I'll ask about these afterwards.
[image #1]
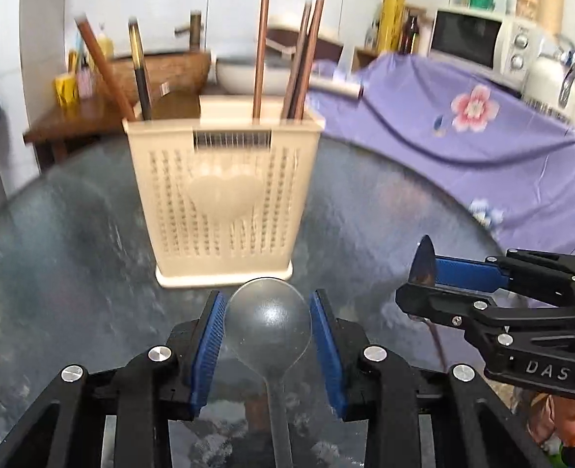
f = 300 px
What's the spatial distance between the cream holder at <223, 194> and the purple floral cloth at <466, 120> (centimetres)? 83.7 cm.
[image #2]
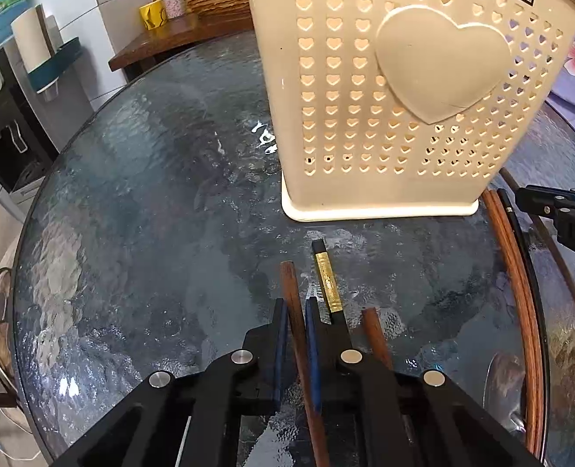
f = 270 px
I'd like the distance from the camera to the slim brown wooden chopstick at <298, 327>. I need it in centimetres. 11.8 cm.
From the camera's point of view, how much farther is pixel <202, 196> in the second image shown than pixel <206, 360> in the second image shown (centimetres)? 5.8 cm.
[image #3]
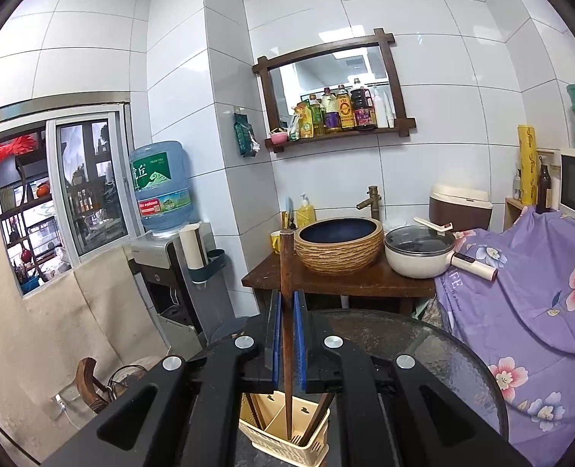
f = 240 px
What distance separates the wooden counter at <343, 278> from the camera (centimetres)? 87.1 cm.
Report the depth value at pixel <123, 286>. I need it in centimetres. 93.9 cm.
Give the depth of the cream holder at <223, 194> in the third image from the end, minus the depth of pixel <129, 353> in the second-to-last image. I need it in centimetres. 9.4 cm.
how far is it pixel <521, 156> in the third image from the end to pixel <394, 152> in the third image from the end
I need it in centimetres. 37.2 cm.
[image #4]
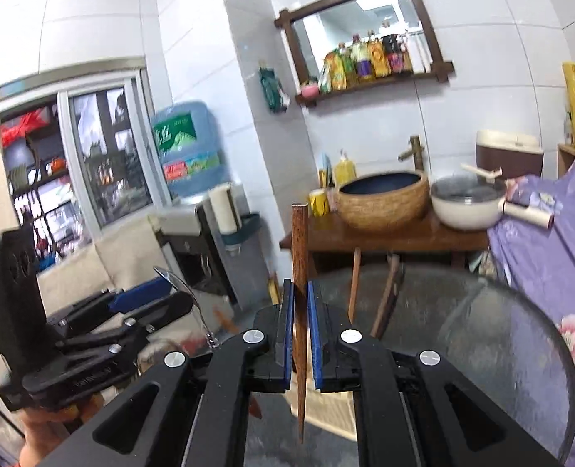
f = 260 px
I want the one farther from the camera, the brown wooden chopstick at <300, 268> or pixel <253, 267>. Pixel <253, 267>.
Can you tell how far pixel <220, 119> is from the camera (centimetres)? 102.6 cm.
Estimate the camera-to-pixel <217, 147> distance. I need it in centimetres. 106.9 cm.
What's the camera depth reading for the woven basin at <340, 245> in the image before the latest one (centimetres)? 83.0 cm.
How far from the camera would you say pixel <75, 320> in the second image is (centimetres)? 13.6 cm.
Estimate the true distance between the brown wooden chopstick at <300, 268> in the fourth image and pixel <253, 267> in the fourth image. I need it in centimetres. 108.3 cm.
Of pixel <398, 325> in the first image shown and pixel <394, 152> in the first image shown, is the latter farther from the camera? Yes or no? Yes.
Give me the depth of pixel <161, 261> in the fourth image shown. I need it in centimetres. 112.9 cm.
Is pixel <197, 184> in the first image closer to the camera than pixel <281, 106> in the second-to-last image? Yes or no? Yes.
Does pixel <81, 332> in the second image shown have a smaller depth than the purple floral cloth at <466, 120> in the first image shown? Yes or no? Yes.
